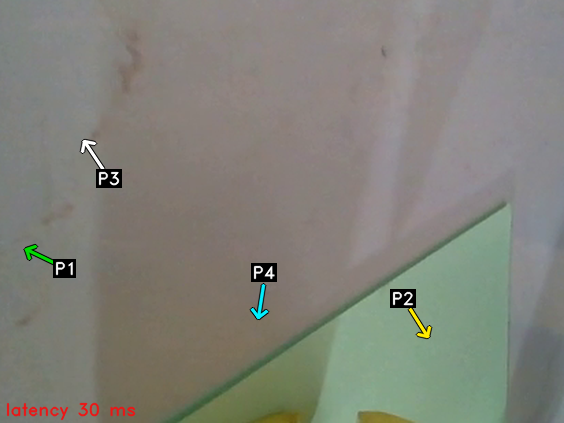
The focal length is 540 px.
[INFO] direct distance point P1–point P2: 8 centimetres
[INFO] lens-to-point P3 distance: 6 centimetres
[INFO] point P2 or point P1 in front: point P1
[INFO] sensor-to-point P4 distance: 8 centimetres
